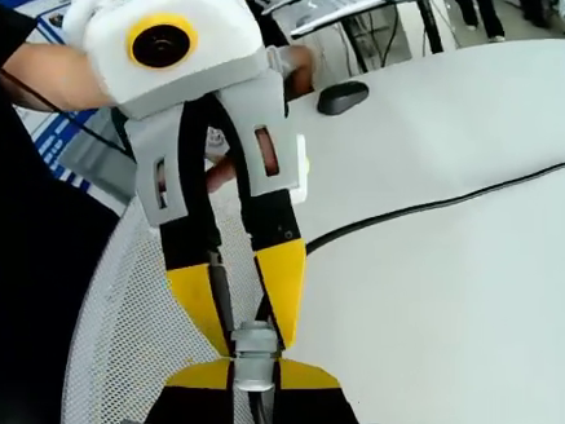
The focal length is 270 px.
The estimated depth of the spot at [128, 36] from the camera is 7.3 cm.
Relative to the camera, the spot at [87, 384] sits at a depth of 14.5 cm.
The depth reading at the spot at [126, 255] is 23.3 cm.
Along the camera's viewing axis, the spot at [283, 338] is 11.0 cm out.
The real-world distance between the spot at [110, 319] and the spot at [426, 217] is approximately 33.1 cm.
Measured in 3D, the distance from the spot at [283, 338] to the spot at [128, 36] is 13.7 cm.
